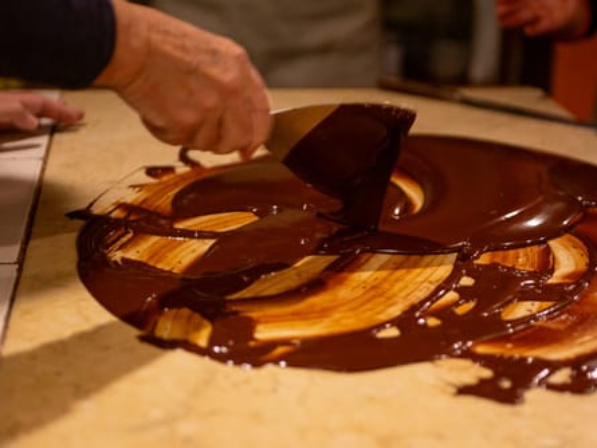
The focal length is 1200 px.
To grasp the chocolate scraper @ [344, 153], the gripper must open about 4 inches.
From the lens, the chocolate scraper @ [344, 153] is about 37 inches away.
